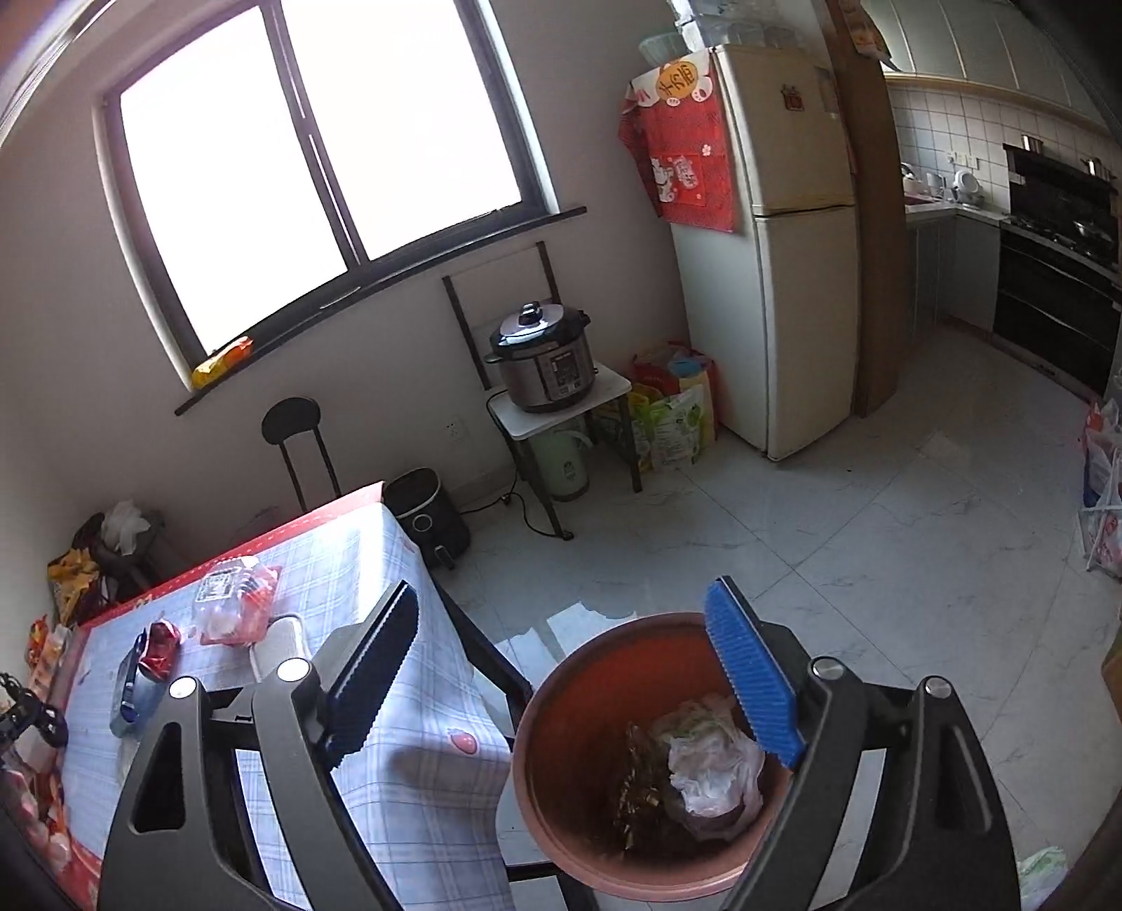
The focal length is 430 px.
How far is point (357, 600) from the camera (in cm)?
42.0
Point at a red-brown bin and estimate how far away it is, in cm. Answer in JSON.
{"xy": [562, 785], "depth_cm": 30.7}
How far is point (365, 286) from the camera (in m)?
1.172
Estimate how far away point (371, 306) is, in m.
1.206
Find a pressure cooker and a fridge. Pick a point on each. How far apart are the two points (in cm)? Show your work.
Pressure cooker: pixel (544, 358), depth ≈ 111.2 cm
Fridge: pixel (779, 246), depth ≈ 94.6 cm
Offset across the image ≈ 70.6 cm
Depth offset = 111.2 − 94.6 = 16.6 cm
Straight-line distance = √(offset across the image² + depth offset²) = √(70.6² + 16.6²) = 72.5 cm
